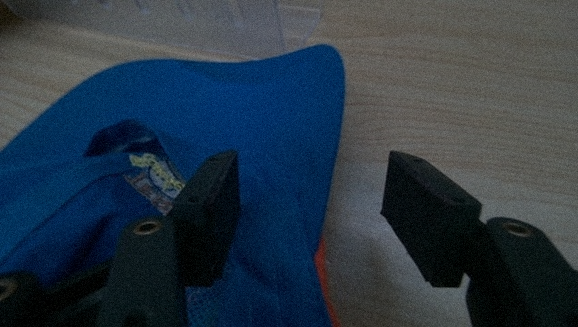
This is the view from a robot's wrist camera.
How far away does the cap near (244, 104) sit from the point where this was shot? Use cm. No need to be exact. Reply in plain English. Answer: Estimated at 17 centimeters.
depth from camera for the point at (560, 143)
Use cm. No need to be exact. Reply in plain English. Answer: Looks like 14 centimeters.
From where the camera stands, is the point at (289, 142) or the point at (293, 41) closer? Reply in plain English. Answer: The nearer one is the point at (289, 142).
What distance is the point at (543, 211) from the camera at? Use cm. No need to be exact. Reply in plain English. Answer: That's 12 centimeters.
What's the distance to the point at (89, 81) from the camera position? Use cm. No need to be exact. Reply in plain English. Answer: It's about 21 centimeters away.
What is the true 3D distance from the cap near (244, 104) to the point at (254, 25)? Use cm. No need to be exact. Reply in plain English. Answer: ~5 centimeters
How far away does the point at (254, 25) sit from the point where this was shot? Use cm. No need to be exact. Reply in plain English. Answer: About 17 centimeters from the camera.
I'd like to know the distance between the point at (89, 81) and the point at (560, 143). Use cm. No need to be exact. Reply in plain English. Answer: That's roughly 28 centimeters.
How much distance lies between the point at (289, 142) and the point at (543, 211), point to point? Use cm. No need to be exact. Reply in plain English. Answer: Roughly 11 centimeters in a straight line.
